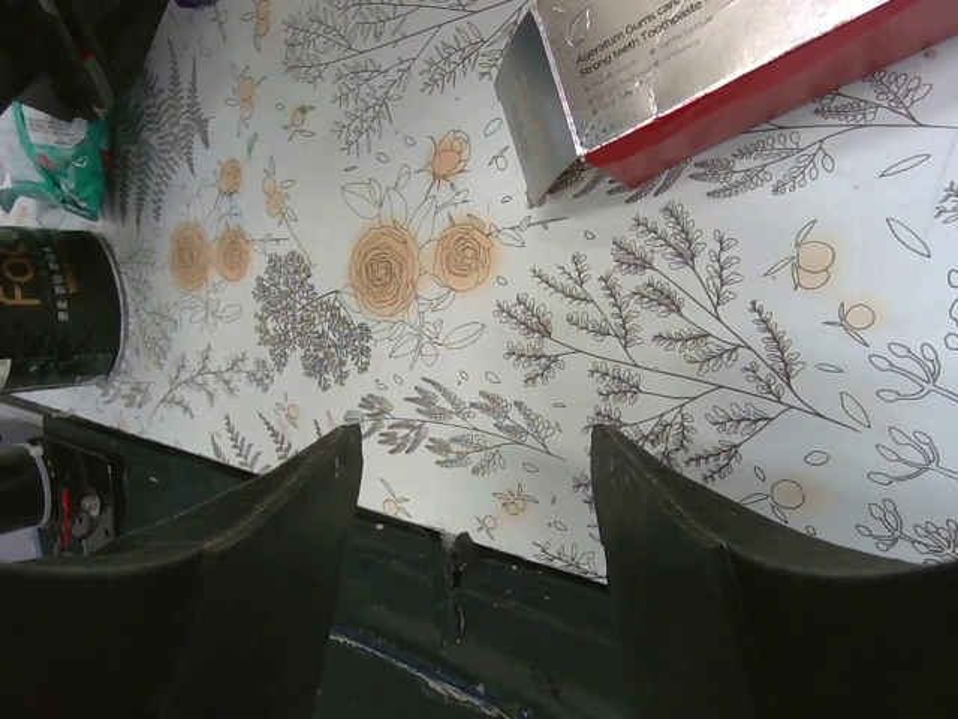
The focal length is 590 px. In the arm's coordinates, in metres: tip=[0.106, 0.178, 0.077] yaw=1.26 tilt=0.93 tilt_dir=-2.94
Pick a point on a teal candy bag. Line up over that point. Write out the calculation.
Teal candy bag: pixel (54, 158)
Going straight down, the gripper lands at: (584, 404)
Gap right in the picture ≈ -0.325 m
Gap up in the picture ≈ 0.122 m
Picture right, in the arm's axes = (cos(yaw), sin(yaw)) = (cos(1.26), sin(1.26)) = (0.306, 0.952)
Picture up, in the arm's axes = (-sin(yaw), cos(yaw)) = (-0.952, 0.306)
Move = gap right × picture right + gap up × picture up = -0.325 × (0.306, 0.952) + 0.122 × (-0.952, 0.306) = (-0.216, -0.272) m
Goal = tip + move = (0.106, 0.178) + (-0.216, -0.272) = (-0.110, -0.094) m
Distance to move = √((-0.216)² + (-0.272)²) = 0.347 m
Lined up to begin with (within 0.02 m)? 0.347 ≥ 0.02, so no
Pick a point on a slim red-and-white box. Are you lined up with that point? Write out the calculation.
Slim red-and-white box: pixel (620, 86)
Going straight down, the gripper lands at: (584, 404)
Gap right in the picture ≈ 0.025 m
Gap up in the picture ≈ 0.091 m
Picture right, in the arm's axes = (cos(yaw), sin(yaw)) = (cos(1.26), sin(1.26)) = (0.306, 0.952)
Picture up, in the arm's axes = (-sin(yaw), cos(yaw)) = (-0.952, 0.306)
Move = gap right × picture right + gap up × picture up = 0.025 × (0.306, 0.952) + 0.091 × (-0.952, 0.306) = (-0.079, 0.052) m
Goal = tip + move = (0.106, 0.178) + (-0.079, 0.052) = (0.027, 0.230) m
Distance to move = √((-0.079)² + 0.052²) = 0.095 m
Lined up (within 0.02 m)? 0.095 ≥ 0.02, so no
